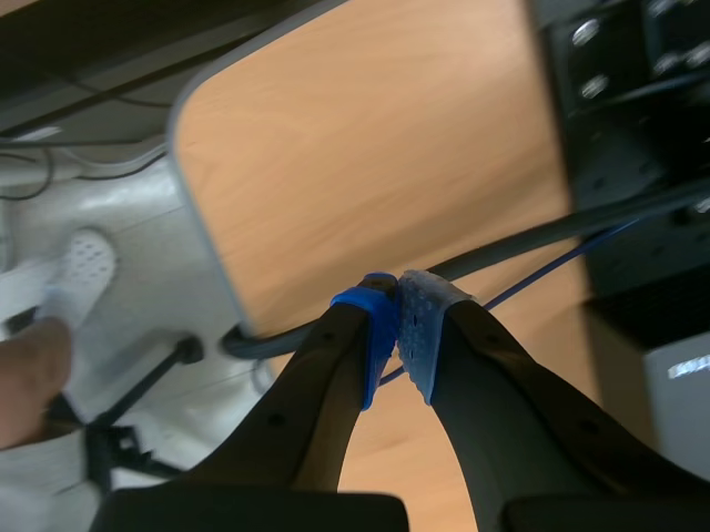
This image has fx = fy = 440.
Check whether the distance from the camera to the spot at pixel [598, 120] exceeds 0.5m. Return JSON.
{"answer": false}
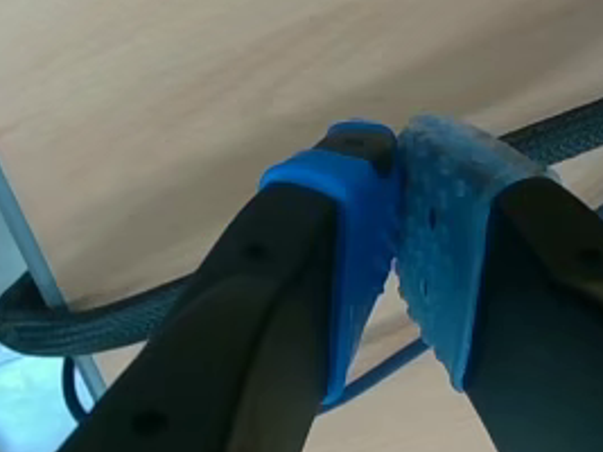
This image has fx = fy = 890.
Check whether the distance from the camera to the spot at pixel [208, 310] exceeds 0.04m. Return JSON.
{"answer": true}
